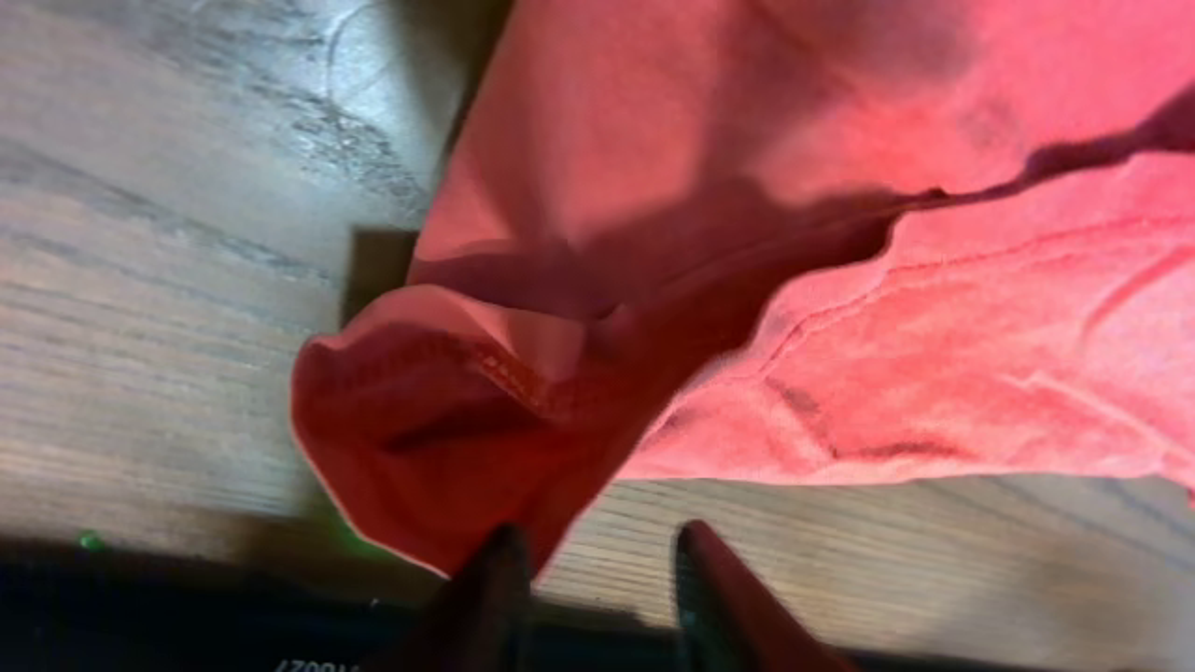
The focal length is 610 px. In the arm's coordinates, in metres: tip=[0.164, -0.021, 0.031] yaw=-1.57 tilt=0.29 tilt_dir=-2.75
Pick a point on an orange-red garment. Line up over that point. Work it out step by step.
Orange-red garment: pixel (661, 320)
Spot straight below the gripper: (581, 423)
Gap right in the image ≈ 0.017 m
Gap up in the image ≈ 0.014 m
Image right, in the arm's axes = (cos(yaw), sin(yaw)) = (cos(-1.57), sin(-1.57)) = (0.001, -1.000)
Image up, in the arm's axes = (-sin(yaw), cos(yaw)) = (1.000, 0.001)
Move = gap right × image right + gap up × image up = 0.017 × (0.001, -1.000) + 0.014 × (1.000, 0.001) = (0.014, -0.017) m
Goal = tip + move = (0.164, -0.021) + (0.014, -0.017) = (0.178, -0.038) m
Length of the move = √(0.014² + (-0.017)²) = 0.022 m
Lined up before the move (within 0.02 m)? 0.022 ≥ 0.02, so no
